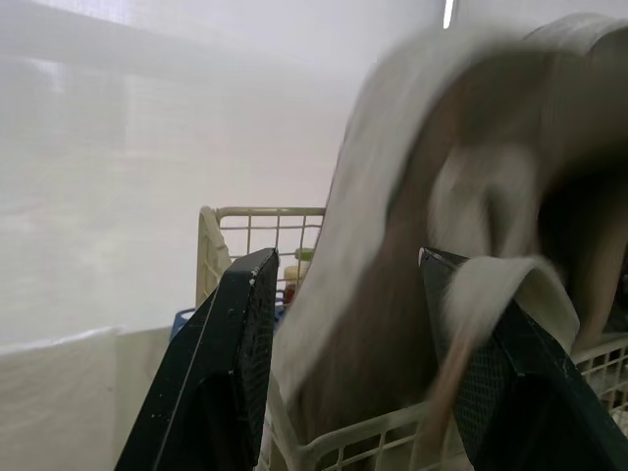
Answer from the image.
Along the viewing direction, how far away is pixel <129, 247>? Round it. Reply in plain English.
Roughly 57cm from the viewpoint.
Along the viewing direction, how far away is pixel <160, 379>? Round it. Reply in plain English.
Roughly 6cm from the viewpoint.
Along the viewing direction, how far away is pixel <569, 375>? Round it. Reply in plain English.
Roughly 6cm from the viewpoint.
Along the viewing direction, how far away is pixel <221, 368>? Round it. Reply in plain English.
Roughly 6cm from the viewpoint.
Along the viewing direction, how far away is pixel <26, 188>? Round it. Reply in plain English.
Roughly 51cm from the viewpoint.
